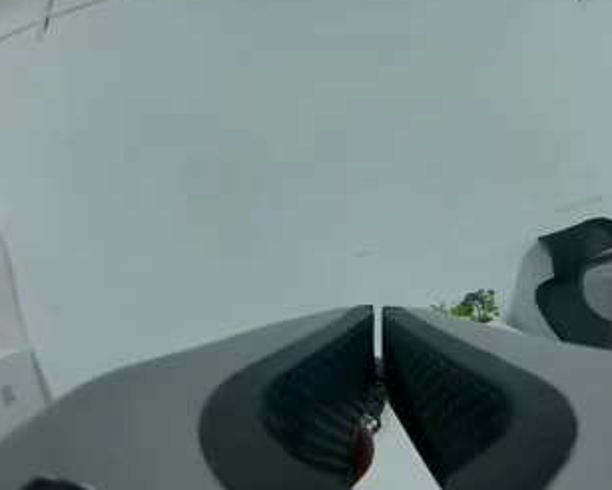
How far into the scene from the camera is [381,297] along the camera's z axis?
3.024 ft

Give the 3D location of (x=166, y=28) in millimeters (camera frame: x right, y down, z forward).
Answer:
(-565, -754, 922)

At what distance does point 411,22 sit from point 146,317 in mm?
1373

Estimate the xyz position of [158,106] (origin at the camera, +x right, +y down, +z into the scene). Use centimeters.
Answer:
(-52.3, -43.9, 94.2)

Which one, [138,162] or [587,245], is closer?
[587,245]

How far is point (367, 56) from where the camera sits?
2.861 ft

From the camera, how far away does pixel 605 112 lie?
792mm

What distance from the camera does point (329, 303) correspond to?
93.6cm

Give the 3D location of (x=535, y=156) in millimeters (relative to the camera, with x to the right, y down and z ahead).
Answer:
(812, -281, 843)

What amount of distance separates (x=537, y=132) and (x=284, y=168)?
924 millimetres

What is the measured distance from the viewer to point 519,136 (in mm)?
844

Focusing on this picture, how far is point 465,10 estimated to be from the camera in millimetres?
822

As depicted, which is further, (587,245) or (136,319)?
(136,319)

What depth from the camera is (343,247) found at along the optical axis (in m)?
0.921

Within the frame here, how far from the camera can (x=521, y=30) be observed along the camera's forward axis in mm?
805

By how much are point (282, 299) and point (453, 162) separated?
27.34 inches

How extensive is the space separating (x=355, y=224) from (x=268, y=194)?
11.12 inches

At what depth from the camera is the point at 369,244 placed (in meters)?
0.914

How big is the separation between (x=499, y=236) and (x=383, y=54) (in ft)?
2.458

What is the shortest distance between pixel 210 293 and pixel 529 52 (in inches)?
57.83
